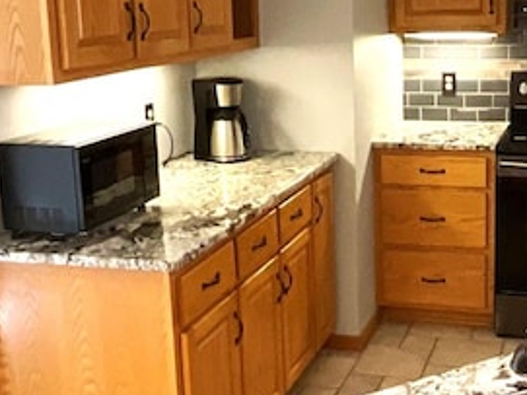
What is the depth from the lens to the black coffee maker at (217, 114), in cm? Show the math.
Opposite edges: (219, 76), (222, 163)
True size across the line of sight ≈ 36.6 cm
Size in pixels = √((222 − 219)² + (163 − 76)²) = 87 px
Focal length ≈ 850 px
Distance = focal length × true size / size in pixels = 850 × 36.6 / 87 = 357.6 cm
